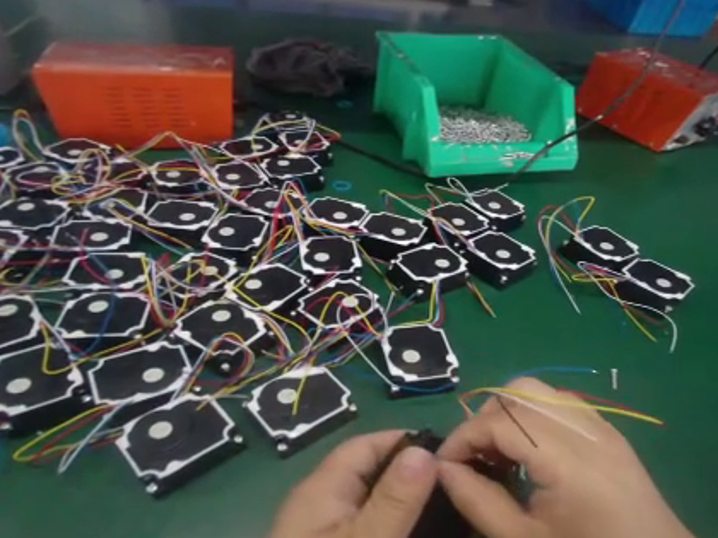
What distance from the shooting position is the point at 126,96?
49.8 centimetres

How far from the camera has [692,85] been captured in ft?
1.823

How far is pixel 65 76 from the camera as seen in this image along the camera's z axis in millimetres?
477

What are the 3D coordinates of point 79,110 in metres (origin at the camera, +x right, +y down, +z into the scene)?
(-0.254, -0.197, 0.511)

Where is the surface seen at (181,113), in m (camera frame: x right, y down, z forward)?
(-0.166, -0.199, 0.518)

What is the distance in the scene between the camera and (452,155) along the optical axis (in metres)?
0.476

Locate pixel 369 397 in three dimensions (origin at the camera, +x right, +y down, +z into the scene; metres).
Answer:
(0.009, 0.102, 0.340)

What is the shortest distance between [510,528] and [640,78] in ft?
2.112

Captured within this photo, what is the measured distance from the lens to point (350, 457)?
9.56 inches

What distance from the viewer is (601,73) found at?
617 millimetres

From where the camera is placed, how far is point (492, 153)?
19.37 inches

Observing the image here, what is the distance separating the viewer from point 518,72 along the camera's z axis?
56.6 centimetres

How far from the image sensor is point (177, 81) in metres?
0.491
